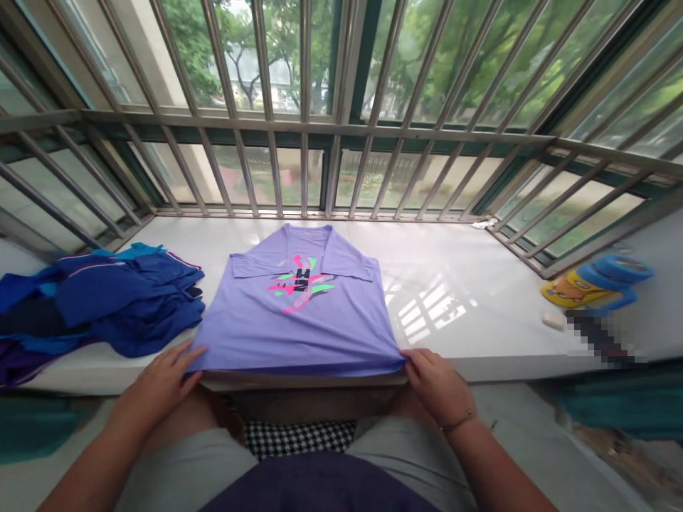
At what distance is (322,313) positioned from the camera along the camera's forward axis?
1.894 feet

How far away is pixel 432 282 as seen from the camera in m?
1.503

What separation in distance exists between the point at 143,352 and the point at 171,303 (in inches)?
5.27

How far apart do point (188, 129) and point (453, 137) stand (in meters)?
0.812

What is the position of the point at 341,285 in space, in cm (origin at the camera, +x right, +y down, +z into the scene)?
(-0.2, 11.5, 66.6)

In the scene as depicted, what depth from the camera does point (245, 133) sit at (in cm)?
67.7

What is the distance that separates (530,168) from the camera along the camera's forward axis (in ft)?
2.794

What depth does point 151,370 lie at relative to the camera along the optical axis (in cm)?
39.6

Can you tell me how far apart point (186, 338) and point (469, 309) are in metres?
1.258

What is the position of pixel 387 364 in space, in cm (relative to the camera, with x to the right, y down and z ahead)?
(9.7, 30.8, 50.0)

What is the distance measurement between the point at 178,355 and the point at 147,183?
2.748 ft

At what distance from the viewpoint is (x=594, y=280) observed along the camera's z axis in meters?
0.627

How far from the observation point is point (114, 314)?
0.430 meters

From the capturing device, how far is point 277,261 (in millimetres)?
706

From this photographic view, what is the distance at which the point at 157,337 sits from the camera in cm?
46.2

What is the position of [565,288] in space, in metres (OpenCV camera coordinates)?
(0.633, 0.121, 0.685)
